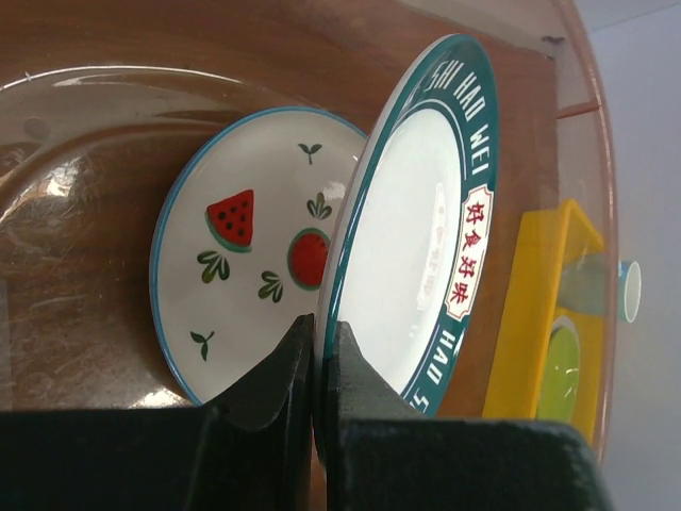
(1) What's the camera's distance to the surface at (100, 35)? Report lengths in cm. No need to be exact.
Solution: About 20 cm.
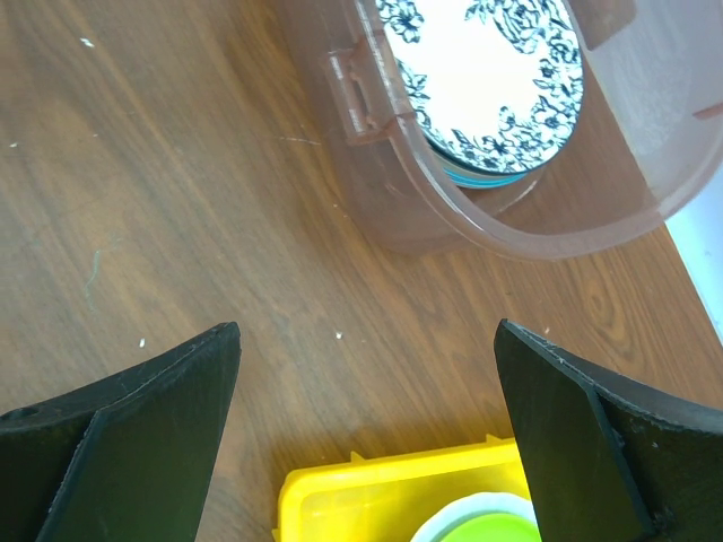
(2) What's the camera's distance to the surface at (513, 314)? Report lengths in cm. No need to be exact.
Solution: About 42 cm.
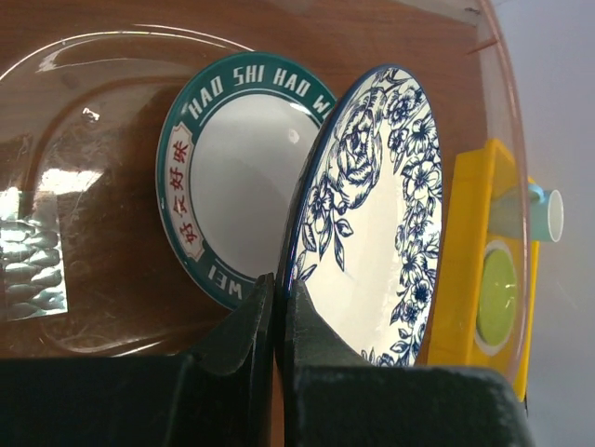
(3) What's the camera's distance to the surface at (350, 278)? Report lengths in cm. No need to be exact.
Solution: About 20 cm.
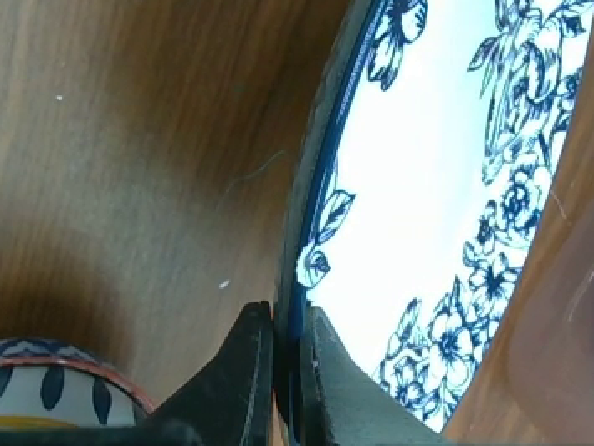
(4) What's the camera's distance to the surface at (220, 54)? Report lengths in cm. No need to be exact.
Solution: About 27 cm.
